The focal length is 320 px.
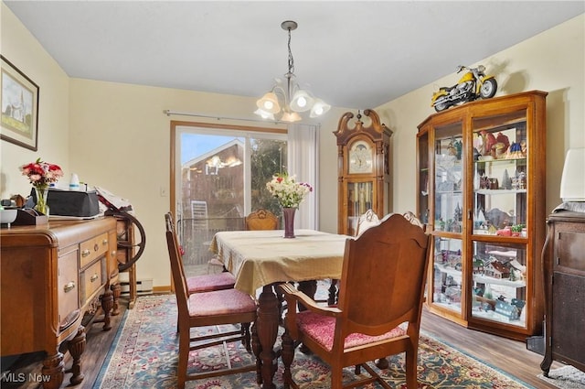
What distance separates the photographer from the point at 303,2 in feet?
6.63

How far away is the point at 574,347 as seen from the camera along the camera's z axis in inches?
71.8

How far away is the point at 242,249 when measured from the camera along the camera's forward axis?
71.8 inches

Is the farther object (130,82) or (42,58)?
(130,82)

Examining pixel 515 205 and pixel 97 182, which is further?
pixel 97 182

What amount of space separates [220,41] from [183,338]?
2.17 meters

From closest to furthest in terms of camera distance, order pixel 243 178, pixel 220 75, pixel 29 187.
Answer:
pixel 29 187
pixel 220 75
pixel 243 178

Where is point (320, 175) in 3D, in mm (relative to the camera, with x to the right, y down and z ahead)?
(377, -259, 4277)

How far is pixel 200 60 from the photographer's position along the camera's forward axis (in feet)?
9.55

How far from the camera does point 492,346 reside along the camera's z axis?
2.31m

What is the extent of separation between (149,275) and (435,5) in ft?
12.1

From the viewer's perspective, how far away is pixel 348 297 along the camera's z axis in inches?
49.7

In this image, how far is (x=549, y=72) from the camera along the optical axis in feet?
7.93

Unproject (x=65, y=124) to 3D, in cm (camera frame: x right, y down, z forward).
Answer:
(-234, -72, 326)

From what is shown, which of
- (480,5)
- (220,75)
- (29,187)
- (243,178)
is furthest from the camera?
(243,178)

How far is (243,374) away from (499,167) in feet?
8.39

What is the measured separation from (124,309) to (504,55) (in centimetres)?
416

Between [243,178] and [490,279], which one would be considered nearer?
[490,279]

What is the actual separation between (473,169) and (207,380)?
8.42 ft

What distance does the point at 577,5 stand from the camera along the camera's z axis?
2.10m

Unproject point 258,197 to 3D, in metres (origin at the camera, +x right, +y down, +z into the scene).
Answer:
(-0.44, 0.04, 4.11)

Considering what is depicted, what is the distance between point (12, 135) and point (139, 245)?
50.8 inches

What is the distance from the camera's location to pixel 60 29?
2387 mm
